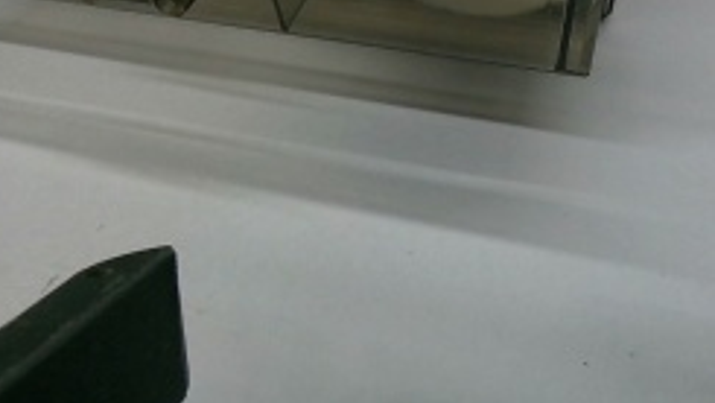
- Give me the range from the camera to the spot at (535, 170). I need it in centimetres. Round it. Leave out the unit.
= 17
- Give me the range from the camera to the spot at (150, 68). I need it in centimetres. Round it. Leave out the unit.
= 22
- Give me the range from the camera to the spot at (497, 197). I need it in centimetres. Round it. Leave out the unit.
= 17
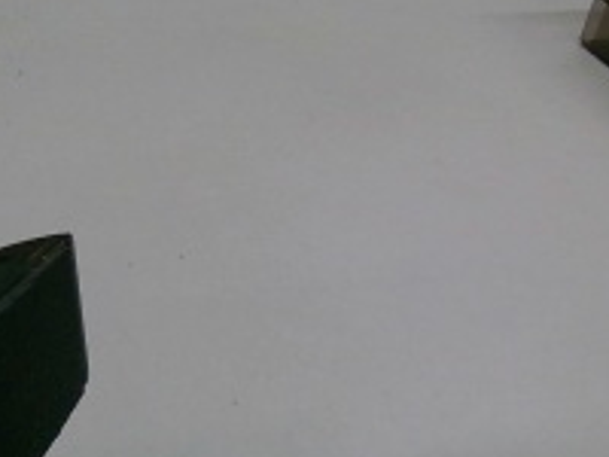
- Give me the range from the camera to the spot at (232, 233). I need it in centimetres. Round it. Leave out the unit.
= 28
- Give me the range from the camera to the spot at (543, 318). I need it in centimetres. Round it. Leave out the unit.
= 25
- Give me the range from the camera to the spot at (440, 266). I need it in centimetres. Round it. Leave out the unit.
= 27
